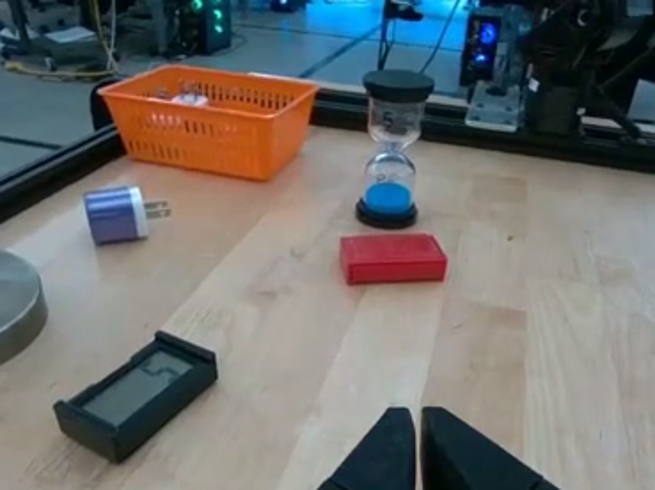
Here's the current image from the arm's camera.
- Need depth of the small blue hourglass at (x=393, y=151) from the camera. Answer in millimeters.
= 397
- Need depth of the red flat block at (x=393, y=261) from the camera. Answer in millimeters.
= 344
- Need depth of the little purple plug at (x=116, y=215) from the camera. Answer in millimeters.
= 357
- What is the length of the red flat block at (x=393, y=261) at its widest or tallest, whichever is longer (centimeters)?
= 6.4
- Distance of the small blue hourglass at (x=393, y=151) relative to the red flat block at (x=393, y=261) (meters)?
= 0.097
